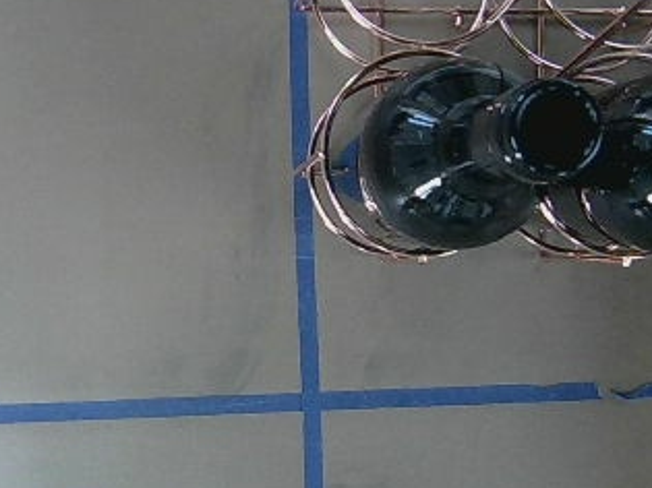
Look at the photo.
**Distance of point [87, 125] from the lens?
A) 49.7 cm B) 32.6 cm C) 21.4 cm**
A)

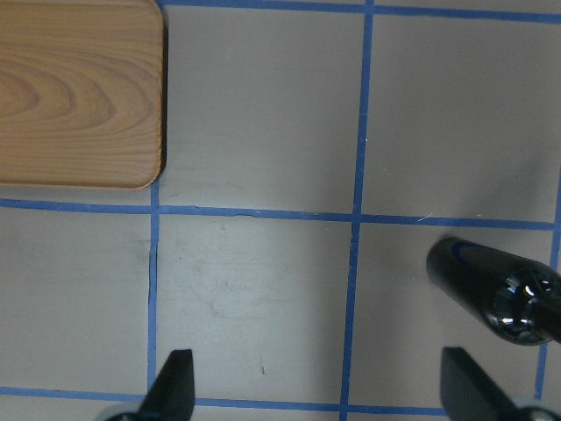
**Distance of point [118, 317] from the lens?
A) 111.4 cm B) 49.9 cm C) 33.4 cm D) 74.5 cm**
B)

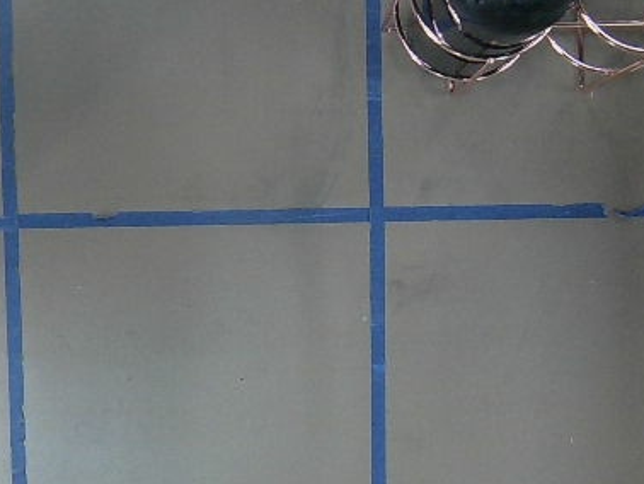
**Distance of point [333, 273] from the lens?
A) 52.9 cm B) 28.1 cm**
A)

